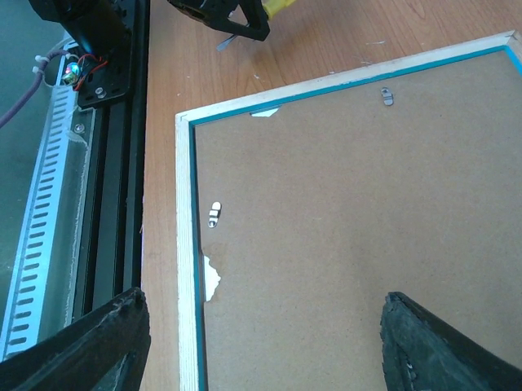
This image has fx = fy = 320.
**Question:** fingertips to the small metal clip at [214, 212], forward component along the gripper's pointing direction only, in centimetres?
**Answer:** 18.4 cm

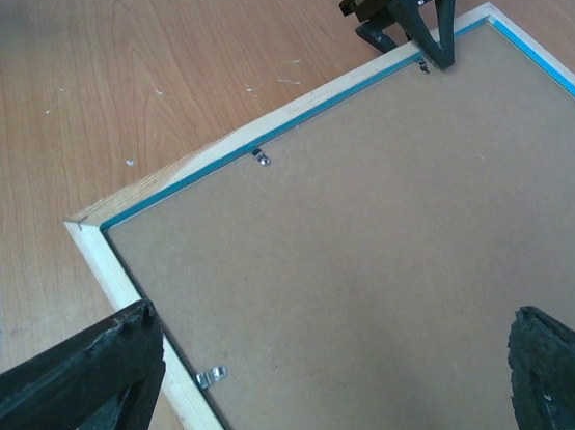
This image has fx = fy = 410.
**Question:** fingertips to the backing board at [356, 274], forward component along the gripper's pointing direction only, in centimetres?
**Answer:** 16.1 cm

